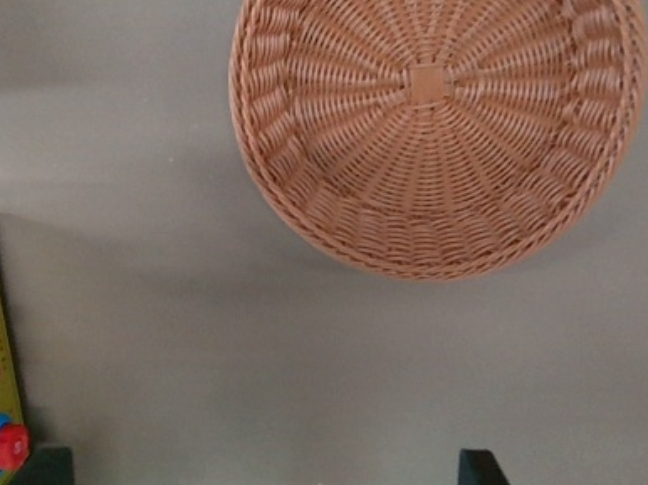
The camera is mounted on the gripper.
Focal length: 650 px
I want to touch the basket @ (440, 56). How should I move, in my own frame (metres)? A rough figure will do.
right: 0.10 m, up: 0.14 m and forward: 0.35 m
